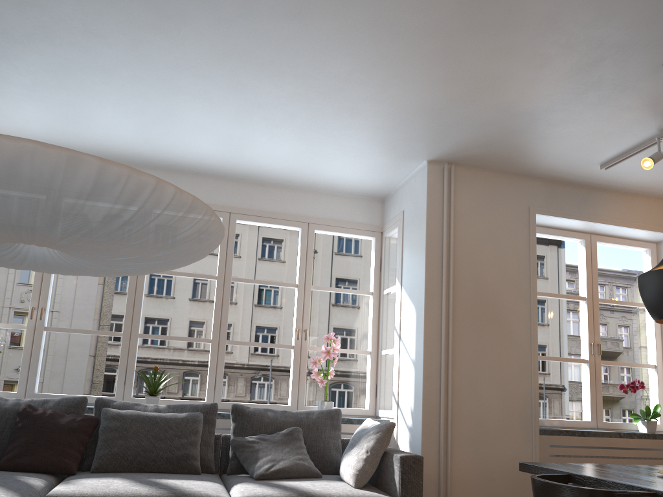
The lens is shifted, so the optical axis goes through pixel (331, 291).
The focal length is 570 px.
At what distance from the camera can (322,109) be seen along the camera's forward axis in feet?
12.2

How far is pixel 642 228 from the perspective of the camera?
4.83m

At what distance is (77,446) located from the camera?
353 centimetres

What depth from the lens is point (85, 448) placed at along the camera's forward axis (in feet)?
12.4

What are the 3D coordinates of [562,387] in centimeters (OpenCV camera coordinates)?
(1962, 814, 4866)

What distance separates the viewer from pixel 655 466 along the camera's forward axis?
3173 millimetres

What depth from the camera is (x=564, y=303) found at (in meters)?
50.4

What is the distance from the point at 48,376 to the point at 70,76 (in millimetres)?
58708

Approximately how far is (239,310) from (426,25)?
56.7 metres

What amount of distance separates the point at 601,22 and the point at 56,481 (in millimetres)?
3842

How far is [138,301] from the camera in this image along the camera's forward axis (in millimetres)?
4574

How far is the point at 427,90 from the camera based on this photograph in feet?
11.2

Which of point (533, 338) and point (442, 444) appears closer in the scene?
point (442, 444)

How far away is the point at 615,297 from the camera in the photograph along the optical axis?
5566cm

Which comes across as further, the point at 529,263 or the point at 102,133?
the point at 529,263

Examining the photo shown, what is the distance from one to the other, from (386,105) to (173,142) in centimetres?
169

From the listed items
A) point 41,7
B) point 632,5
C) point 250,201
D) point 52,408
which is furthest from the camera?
point 250,201

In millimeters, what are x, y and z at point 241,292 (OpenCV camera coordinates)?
(-9296, 66, 58927)

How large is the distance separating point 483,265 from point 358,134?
1.37 metres

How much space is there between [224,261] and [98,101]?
5.18 feet

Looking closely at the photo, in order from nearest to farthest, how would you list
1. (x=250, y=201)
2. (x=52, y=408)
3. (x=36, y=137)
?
(x=52, y=408) → (x=36, y=137) → (x=250, y=201)

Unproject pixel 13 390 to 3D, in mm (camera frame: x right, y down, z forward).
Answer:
(-30352, 9448, 54610)

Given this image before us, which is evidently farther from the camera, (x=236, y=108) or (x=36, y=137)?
(x=36, y=137)
